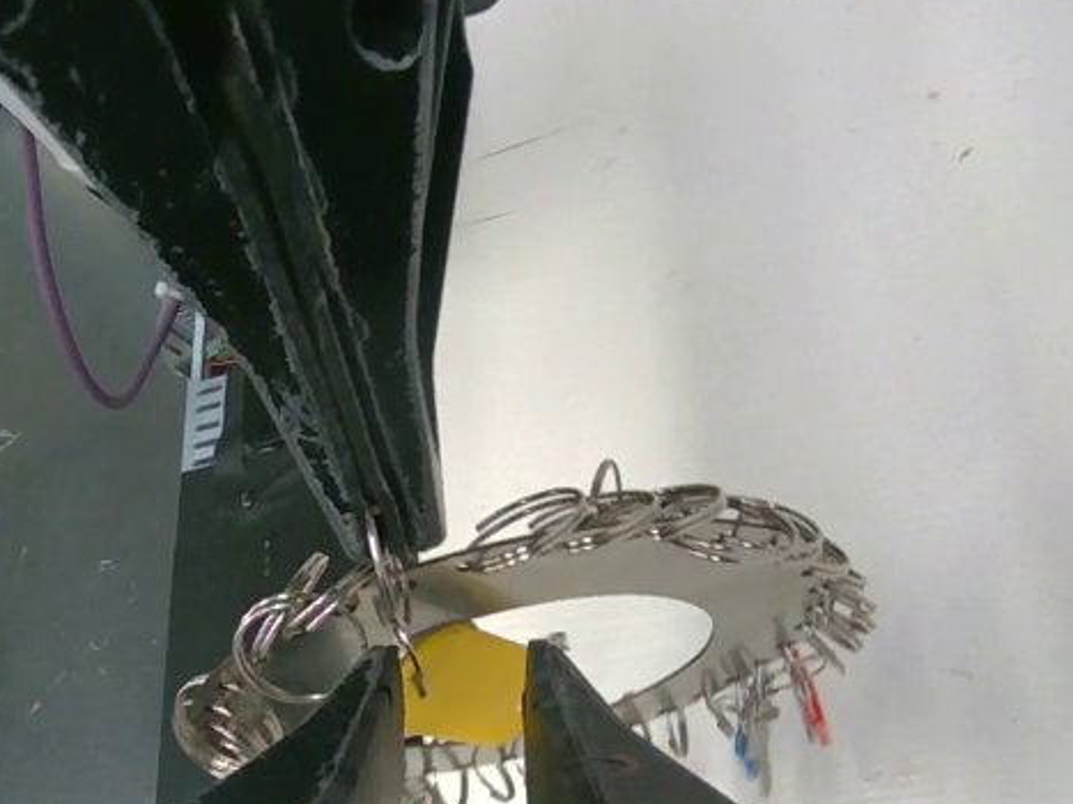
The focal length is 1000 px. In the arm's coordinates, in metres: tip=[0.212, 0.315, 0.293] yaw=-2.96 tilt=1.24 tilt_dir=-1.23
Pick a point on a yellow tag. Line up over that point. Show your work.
Yellow tag: pixel (472, 660)
Going straight down, the gripper lands at: (760, 800)
Offset right in the image ≈ -0.009 m
Offset up in the image ≈ 0.007 m
Image right, in the arm's axes = (cos(yaw), sin(yaw)) = (cos(-2.96), sin(-2.96)) = (-0.984, -0.181)
Image up, in the arm's axes = (-sin(yaw), cos(yaw)) = (0.181, -0.984)
Move = offset right × image right + offset up × image up = -0.009 × (-0.984, -0.181) + 0.007 × (0.181, -0.984) = (0.010, -0.005) m
Target = tip + move = (0.212, 0.315) + (0.010, -0.005) = (0.222, 0.310) m
Distance to move = √(0.010² + (-0.005)²) = 0.011 m
Lined up already (within 0.02 m)? 0.011 < 0.02, so yes
